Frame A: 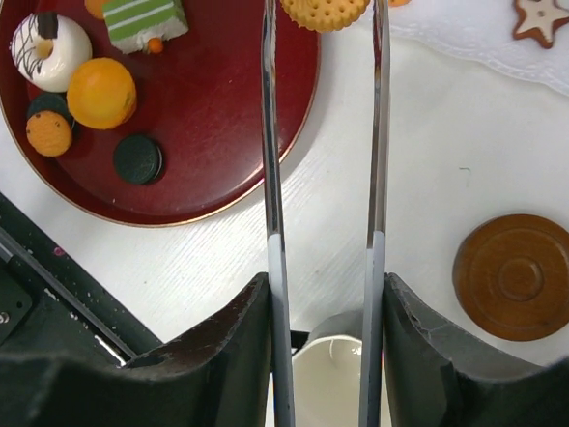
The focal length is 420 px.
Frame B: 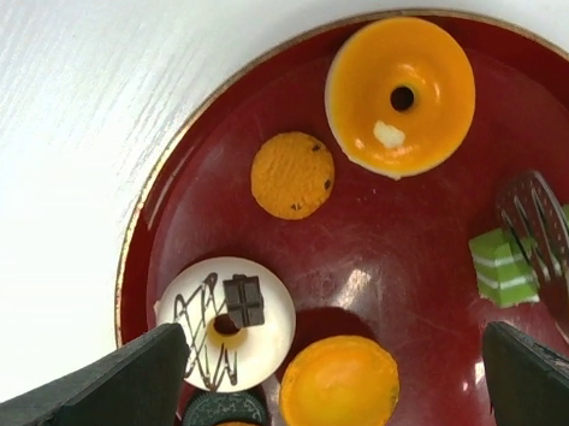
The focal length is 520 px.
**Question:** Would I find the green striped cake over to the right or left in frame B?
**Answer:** right

